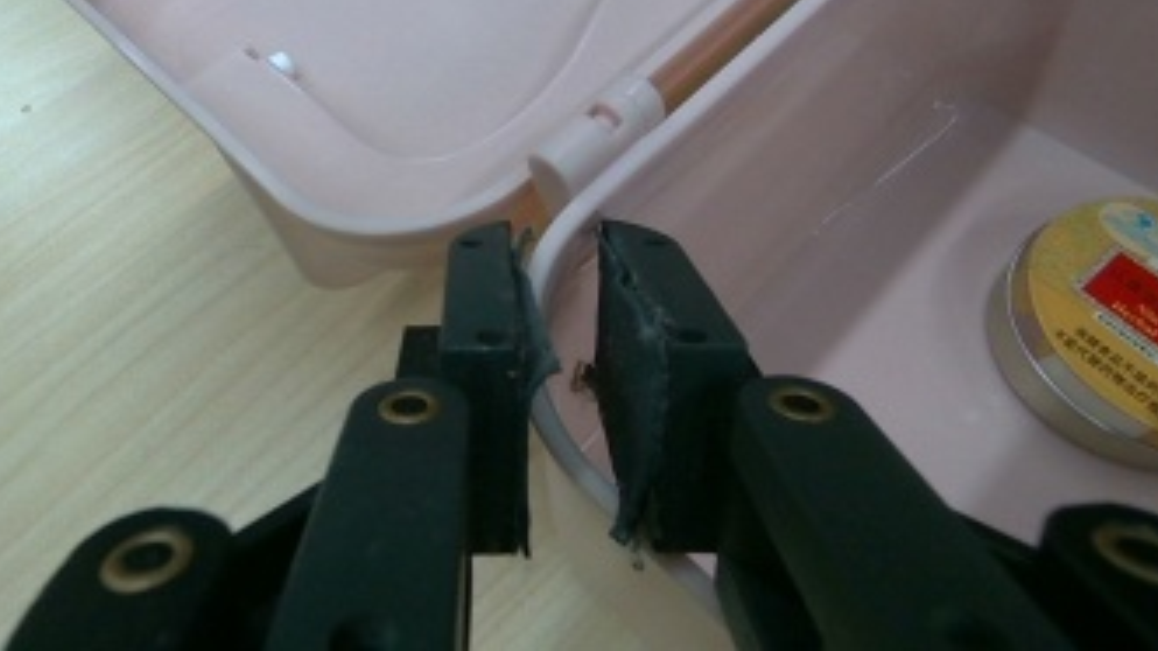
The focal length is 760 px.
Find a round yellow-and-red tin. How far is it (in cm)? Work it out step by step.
Pixel: (1131, 337)
Opposite edges: (1112, 201), (1112, 456)
Span in pixels = 456 - 201 = 255 px
Physical span ≈ 7.2 cm
Distance from the camera = focal length * physical span / span in pixels = 760 * 7.2 / 255 = 21.5 cm
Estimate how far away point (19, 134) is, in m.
0.29
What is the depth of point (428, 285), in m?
0.24
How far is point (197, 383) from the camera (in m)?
0.23
